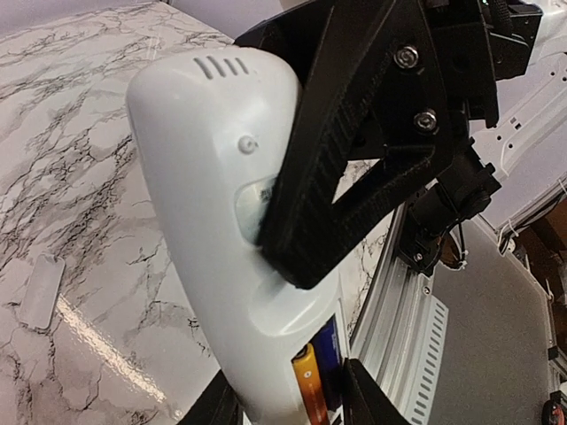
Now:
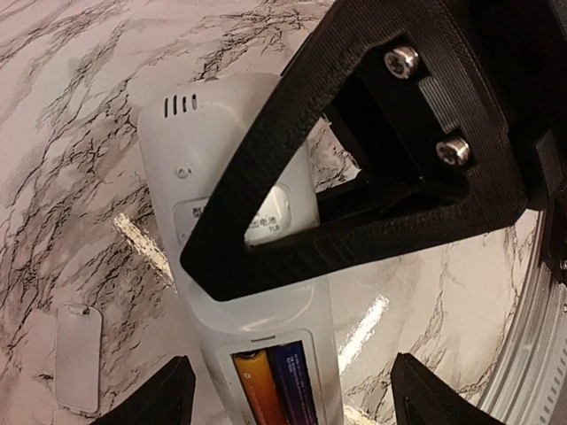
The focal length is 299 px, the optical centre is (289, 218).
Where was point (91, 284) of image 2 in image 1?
[58, 243]
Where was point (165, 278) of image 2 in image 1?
[106, 241]
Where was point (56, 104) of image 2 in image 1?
[40, 137]
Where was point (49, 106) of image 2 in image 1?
[35, 137]
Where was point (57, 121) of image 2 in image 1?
[40, 148]
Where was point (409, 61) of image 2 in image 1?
moved
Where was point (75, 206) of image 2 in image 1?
[51, 198]
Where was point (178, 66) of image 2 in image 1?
[121, 124]
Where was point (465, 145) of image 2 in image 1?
moved
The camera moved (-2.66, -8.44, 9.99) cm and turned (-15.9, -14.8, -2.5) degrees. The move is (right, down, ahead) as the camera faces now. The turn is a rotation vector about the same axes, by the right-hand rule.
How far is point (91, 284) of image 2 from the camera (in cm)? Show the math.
In image 1: (58, 243)
Lens distortion: too large to triangulate
Depth ≈ 13.9 cm
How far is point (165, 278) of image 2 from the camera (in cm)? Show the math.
In image 1: (106, 241)
Lens distortion: too large to triangulate
Depth ≈ 15.1 cm
